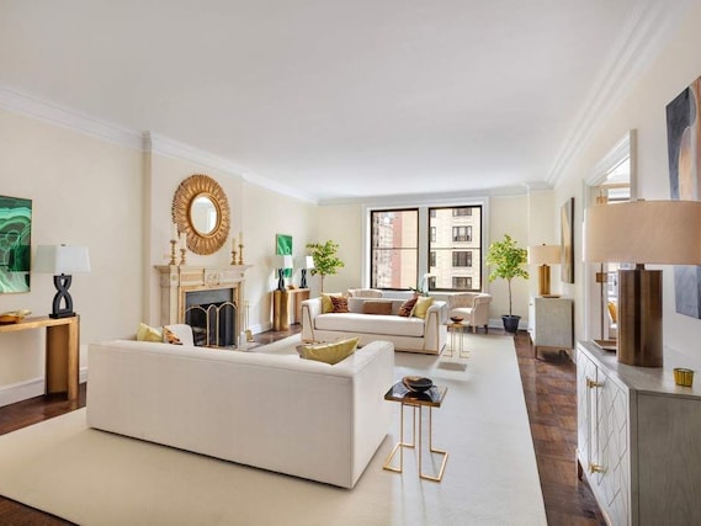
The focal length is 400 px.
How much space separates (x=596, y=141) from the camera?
3.87 metres

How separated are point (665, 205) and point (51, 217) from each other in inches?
180

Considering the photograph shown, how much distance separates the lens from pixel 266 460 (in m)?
2.29

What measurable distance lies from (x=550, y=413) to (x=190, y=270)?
4.18m

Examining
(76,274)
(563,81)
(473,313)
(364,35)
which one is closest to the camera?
(364,35)

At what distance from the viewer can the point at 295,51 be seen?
2.72 metres

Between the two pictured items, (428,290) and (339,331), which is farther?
(428,290)

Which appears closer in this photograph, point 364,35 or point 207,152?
point 364,35

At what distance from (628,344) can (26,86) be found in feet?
15.1

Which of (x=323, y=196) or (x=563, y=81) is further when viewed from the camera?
(x=323, y=196)

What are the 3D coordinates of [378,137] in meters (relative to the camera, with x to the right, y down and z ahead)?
(0.32, -1.45, 4.57)

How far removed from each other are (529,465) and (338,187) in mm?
5921

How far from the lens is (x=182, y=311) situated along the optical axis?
16.0 ft

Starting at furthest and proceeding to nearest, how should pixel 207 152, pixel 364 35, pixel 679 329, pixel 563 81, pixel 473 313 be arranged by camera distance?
pixel 473 313
pixel 207 152
pixel 563 81
pixel 364 35
pixel 679 329

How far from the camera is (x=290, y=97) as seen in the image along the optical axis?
348 centimetres

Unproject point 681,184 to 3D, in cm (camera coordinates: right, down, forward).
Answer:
(163, -39, 200)

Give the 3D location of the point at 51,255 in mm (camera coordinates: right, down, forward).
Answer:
(-2585, -63, 3331)

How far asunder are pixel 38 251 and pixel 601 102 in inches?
197

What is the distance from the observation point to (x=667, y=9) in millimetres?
2179

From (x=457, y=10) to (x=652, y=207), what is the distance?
1525mm

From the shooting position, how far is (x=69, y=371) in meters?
3.53

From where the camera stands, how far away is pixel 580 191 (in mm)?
4431

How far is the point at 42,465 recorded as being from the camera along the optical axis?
233 centimetres
